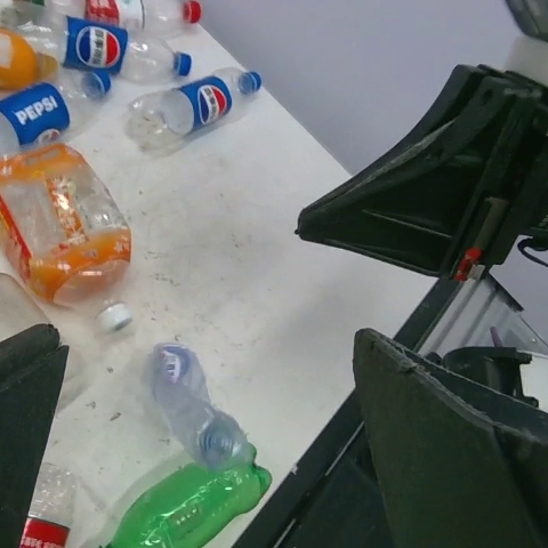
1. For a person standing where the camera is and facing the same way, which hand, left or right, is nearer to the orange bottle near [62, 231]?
Left
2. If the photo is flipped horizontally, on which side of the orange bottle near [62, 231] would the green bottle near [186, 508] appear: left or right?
Left
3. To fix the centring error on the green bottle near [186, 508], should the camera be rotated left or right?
Left
